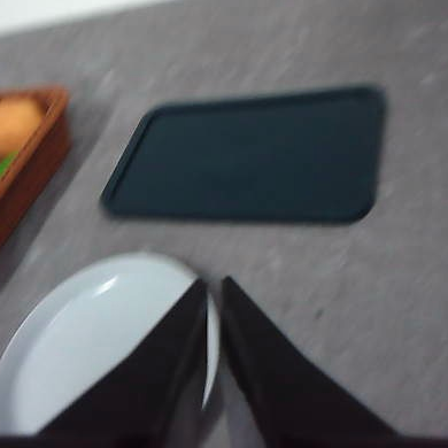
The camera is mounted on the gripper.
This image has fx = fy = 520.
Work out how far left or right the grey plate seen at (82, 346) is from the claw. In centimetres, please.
left 10.3
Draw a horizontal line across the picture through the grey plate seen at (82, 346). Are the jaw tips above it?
yes
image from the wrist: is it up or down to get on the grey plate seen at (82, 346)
down
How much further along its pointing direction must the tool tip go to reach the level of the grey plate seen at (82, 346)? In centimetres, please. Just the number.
22.9
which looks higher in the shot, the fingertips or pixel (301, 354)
the fingertips
